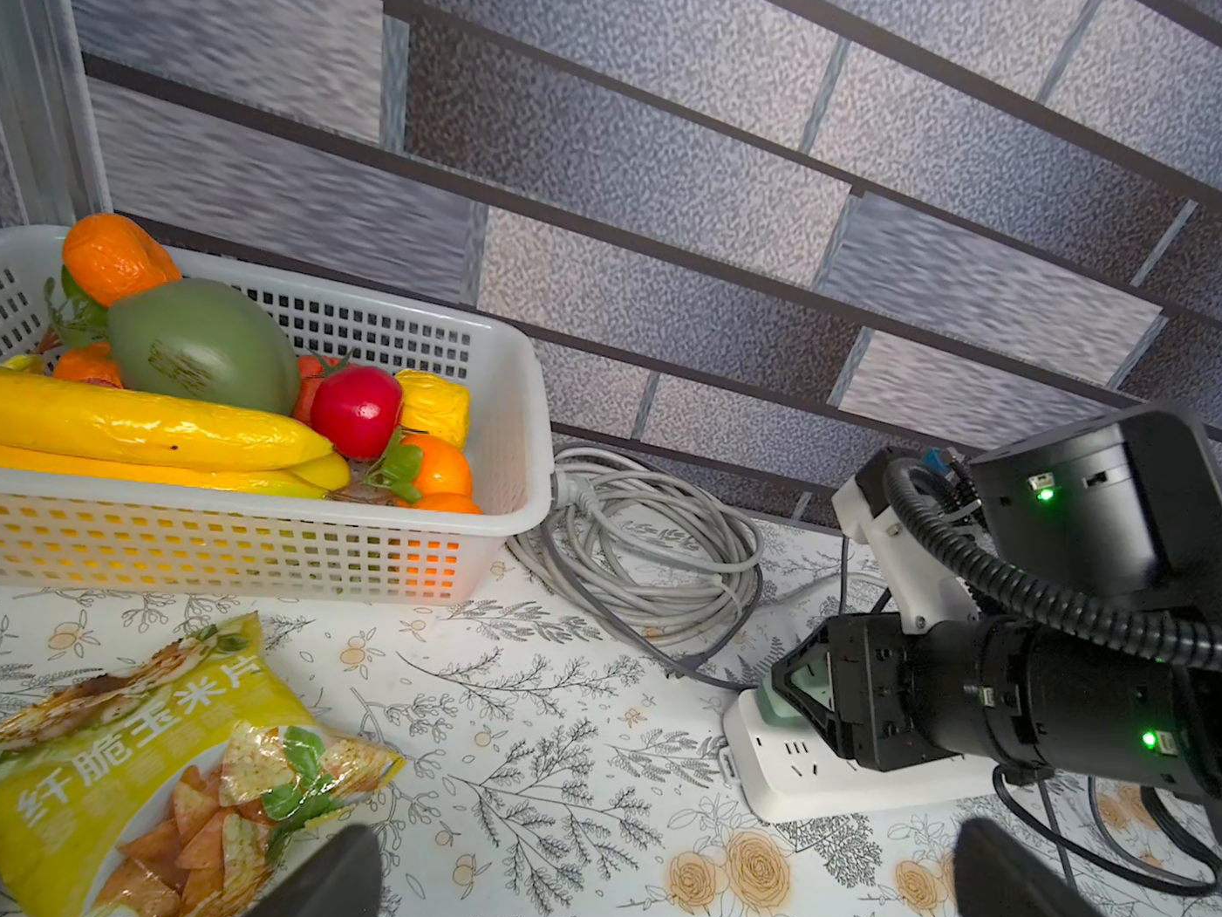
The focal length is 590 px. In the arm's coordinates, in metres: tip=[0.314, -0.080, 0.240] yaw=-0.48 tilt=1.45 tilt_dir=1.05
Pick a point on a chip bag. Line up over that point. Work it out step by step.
Chip bag: pixel (158, 792)
Where the gripper would land: below the image
Error right in the image ≈ -0.157 m
Error up in the image ≈ 0.087 m
Image right, in the arm's axes = (cos(yaw), sin(yaw)) = (cos(-0.48), sin(-0.48)) = (0.887, -0.462)
Image up, in the arm's axes = (-sin(yaw), cos(yaw)) = (0.462, 0.887)
Move = error right * image right + error up * image up = -0.157 * (0.887, -0.462) + 0.087 * (0.462, 0.887) = (-0.099, 0.150) m
Goal = tip + move = (0.314, -0.080) + (-0.099, 0.150) = (0.215, 0.070) m
Distance to move = sqrt((-0.099)^2 + 0.150^2) = 0.180 m
Lined up before moving (within 0.02 m)? 0.180 >= 0.02, so no
